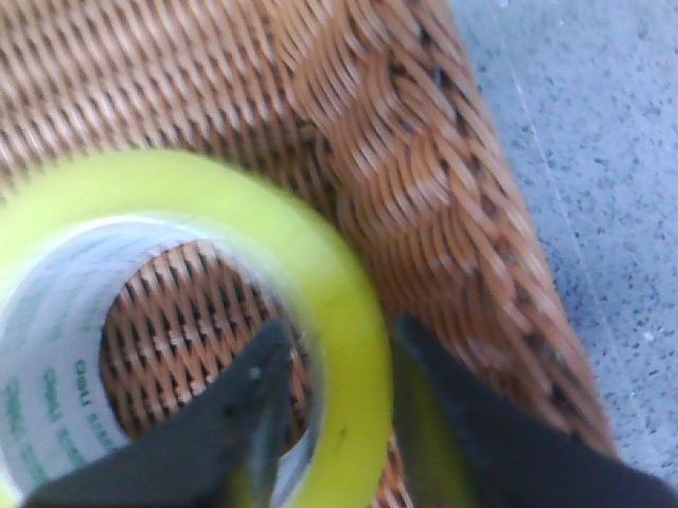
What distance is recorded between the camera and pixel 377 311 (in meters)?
0.122

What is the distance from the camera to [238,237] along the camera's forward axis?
0.118 m

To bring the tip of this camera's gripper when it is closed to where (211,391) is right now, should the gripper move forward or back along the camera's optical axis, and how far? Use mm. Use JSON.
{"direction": "back", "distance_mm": 35}

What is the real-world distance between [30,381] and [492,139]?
12.6 centimetres

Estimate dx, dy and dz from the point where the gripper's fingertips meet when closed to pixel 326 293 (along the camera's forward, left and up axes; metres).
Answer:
(0.002, 0.003, 0.019)

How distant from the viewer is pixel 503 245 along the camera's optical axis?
118 mm

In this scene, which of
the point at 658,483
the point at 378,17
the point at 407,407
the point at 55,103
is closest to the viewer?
the point at 658,483

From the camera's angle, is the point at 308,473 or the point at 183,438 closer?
the point at 183,438

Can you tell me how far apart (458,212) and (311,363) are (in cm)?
5.0

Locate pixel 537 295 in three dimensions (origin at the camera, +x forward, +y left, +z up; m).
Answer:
(0.116, -0.044, -0.014)

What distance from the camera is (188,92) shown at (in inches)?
6.88

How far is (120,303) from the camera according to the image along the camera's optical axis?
0.170m

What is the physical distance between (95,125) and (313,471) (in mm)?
131

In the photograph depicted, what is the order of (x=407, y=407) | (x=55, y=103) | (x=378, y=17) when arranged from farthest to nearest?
(x=55, y=103)
(x=378, y=17)
(x=407, y=407)

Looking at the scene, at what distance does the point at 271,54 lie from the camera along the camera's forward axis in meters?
0.174

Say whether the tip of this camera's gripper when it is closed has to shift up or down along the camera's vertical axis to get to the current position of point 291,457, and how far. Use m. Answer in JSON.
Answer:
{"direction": "down", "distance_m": 0.021}

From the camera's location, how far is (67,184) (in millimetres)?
117

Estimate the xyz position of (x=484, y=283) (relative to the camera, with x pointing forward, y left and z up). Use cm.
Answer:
(12.5, -3.5, -1.2)

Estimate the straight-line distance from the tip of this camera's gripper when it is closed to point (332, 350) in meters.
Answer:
0.007

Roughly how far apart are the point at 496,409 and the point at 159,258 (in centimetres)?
12.7

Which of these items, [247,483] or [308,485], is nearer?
[247,483]

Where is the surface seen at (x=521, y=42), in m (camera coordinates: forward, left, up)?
(0.189, -0.065, 0.068)

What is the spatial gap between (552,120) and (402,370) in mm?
125

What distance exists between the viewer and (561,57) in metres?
0.188

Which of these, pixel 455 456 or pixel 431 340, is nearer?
pixel 455 456

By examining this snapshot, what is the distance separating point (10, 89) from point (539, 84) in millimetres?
182

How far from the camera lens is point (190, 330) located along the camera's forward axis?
0.171 m
